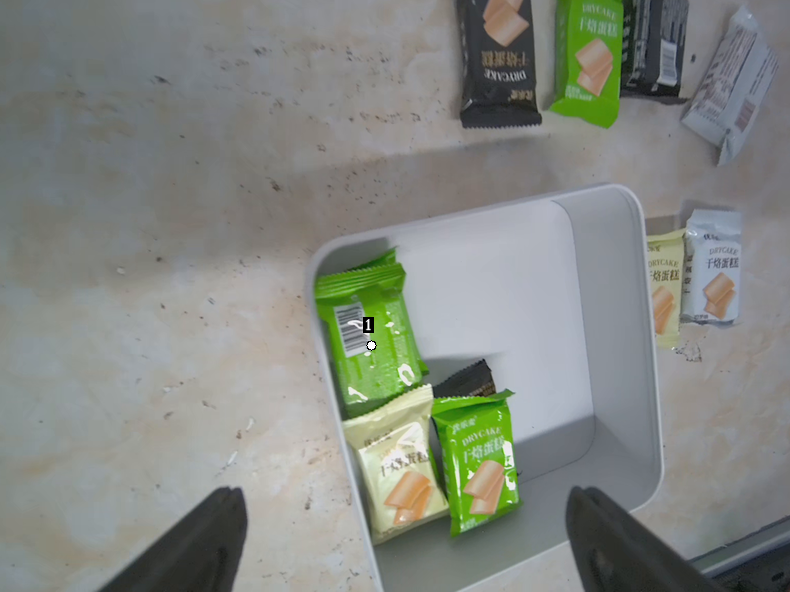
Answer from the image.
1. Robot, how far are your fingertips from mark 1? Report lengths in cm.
9.1 centimeters
